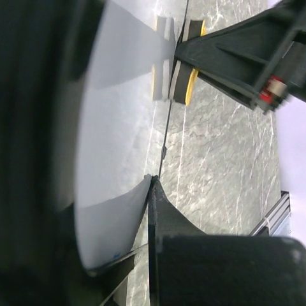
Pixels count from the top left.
How far into the scene is the spot at [203, 35], counting from the camera?
Answer:
21 cm.
For this image, determine the depth of the spot at [228, 72].
Answer:
20 cm from the camera.
camera-to-spot at [237, 204] minus camera-to-spot at [195, 191]?
Answer:
Looks like 11 cm.
For the log: distance between the spot at [237, 204] and the spot at [203, 35]?
Answer:
Close to 45 cm.
